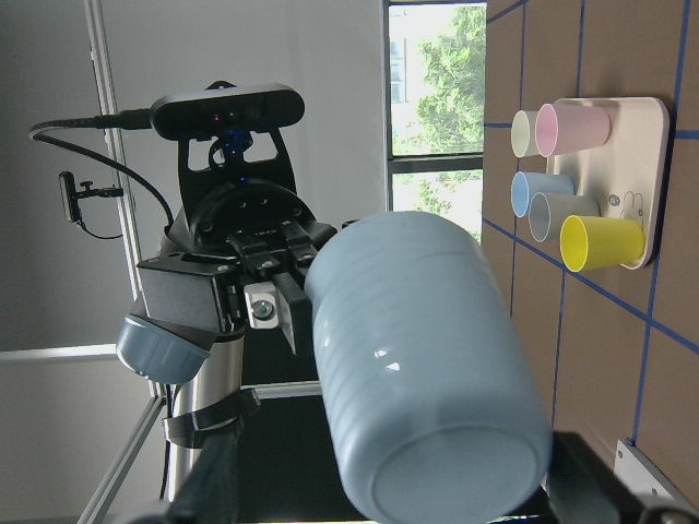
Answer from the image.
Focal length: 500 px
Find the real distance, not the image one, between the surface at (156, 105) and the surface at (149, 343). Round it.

0.21 m

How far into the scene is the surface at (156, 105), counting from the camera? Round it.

0.28 m

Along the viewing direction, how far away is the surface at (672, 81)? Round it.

0.59 m

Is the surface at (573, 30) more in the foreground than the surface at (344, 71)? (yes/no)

Yes

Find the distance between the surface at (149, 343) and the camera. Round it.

0.40 m

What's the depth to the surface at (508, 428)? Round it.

0.12 m

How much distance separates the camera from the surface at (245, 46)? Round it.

2.21 m

